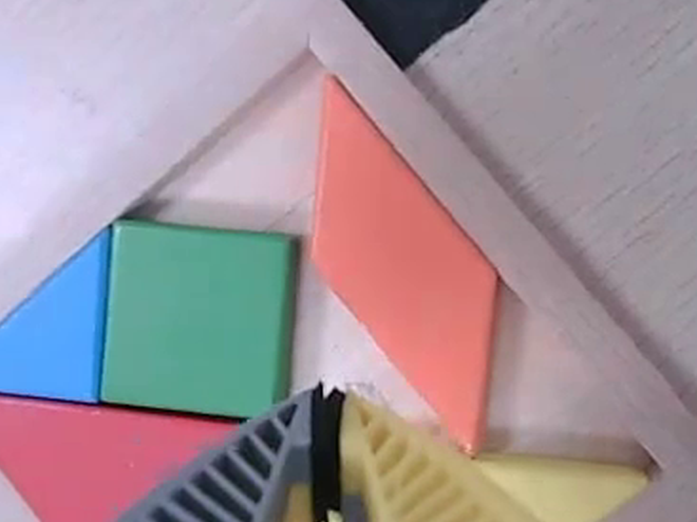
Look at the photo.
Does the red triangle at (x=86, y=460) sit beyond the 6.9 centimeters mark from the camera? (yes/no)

yes

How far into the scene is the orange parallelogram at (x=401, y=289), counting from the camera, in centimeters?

16.2

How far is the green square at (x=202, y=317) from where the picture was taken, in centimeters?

16.6

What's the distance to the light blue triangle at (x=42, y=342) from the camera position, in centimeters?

17.2

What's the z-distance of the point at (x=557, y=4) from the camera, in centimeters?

16.3

